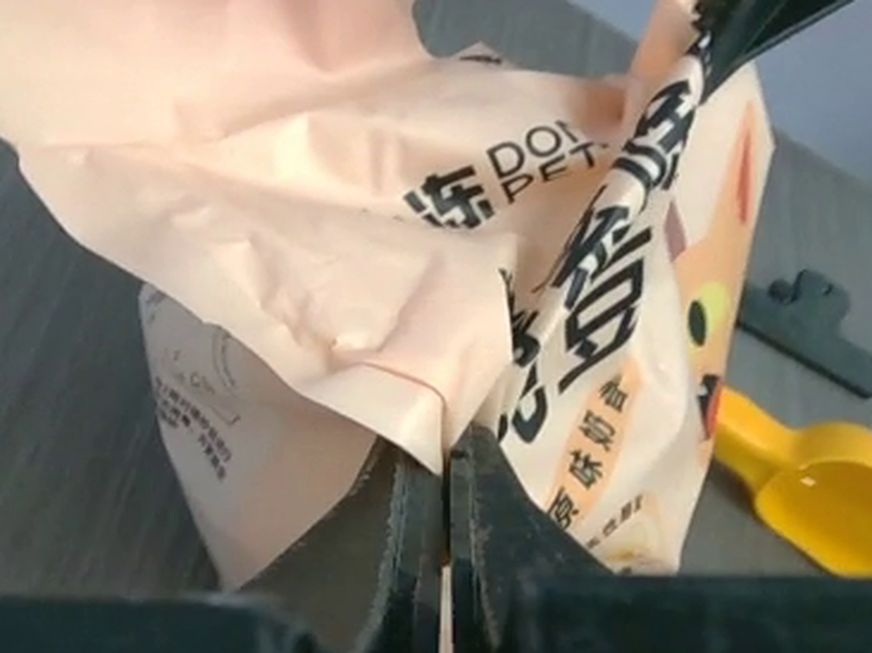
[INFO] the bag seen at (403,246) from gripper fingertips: 3.2cm.
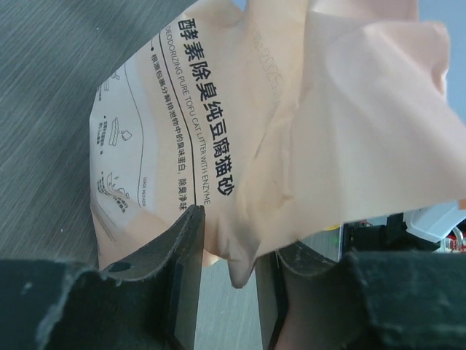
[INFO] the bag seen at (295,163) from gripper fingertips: 6.1cm.
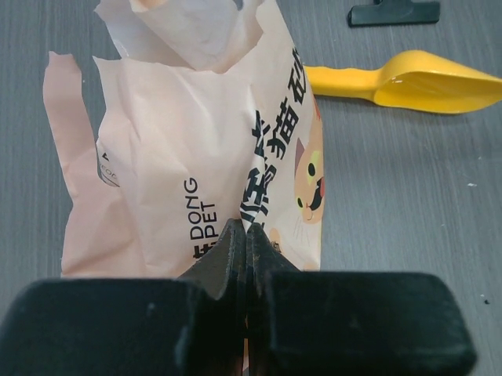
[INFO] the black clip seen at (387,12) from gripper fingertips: 33.1cm.
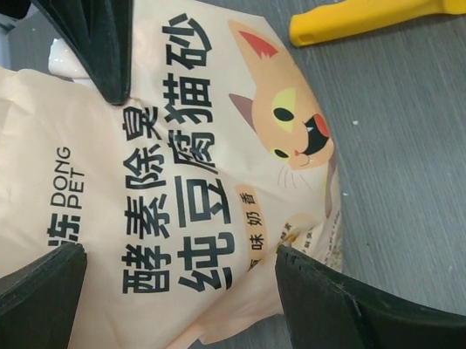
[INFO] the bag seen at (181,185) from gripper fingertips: 3.1cm.
